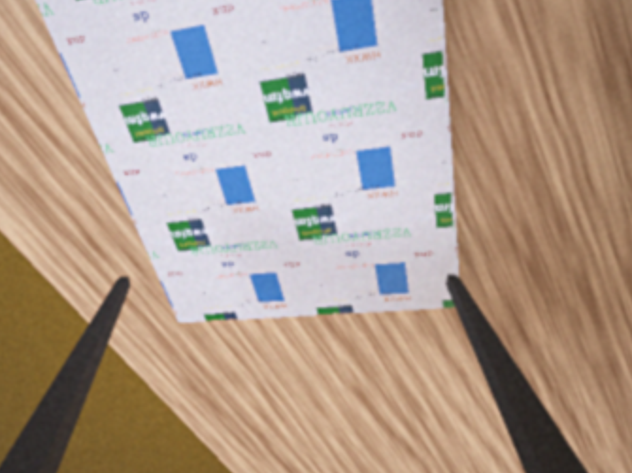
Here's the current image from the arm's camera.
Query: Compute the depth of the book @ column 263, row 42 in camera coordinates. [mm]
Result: 152 mm
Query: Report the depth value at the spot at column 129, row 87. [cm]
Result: 16.5 cm
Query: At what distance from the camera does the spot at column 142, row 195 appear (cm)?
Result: 19.5 cm
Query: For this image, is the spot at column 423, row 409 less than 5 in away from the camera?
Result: Nope
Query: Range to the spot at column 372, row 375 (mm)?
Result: 277 mm
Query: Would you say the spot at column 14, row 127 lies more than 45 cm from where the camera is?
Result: Nope
